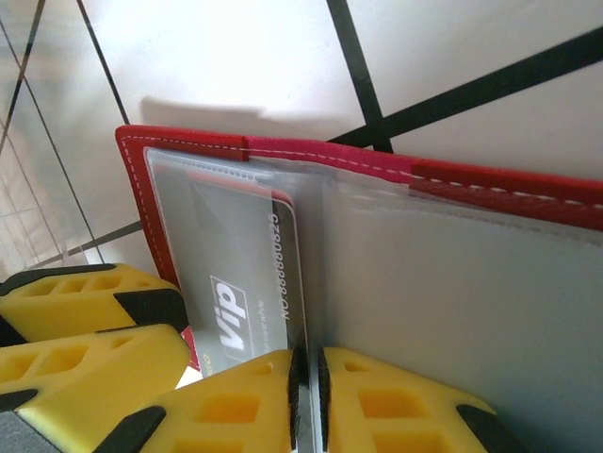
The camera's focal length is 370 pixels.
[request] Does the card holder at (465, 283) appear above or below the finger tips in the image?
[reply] Above.
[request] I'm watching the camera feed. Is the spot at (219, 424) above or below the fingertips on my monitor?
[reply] Below.
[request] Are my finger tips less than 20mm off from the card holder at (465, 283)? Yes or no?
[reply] No.
